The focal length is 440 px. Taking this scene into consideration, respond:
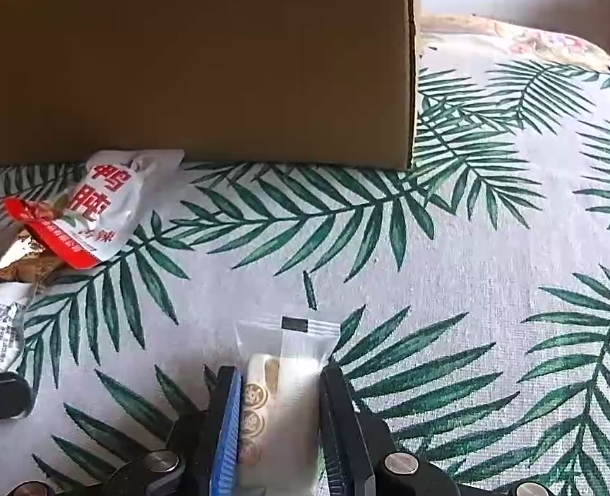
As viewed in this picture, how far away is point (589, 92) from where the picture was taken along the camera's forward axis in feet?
0.807

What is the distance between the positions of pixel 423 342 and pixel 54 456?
0.130m

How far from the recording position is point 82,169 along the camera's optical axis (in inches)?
9.46

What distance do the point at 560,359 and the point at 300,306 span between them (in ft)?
0.305

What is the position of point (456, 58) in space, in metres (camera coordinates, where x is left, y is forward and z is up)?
(-0.113, 0.288, 0.141)

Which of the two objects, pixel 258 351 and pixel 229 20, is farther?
pixel 229 20

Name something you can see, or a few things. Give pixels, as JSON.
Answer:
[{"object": "clear-wrapped white pastry", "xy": [279, 421]}]

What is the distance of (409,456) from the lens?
0.080 meters

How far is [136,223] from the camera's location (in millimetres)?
195

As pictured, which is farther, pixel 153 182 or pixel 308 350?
pixel 153 182

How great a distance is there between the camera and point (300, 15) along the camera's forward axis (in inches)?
5.97

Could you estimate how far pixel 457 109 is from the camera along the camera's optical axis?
0.237 meters

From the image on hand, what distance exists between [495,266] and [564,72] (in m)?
0.216

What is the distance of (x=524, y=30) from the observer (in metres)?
1.008

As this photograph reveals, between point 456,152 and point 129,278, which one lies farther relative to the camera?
point 456,152

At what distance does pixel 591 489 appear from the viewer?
92 millimetres

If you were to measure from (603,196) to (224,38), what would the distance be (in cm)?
18.8

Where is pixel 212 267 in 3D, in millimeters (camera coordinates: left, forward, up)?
(36, 170, -8)
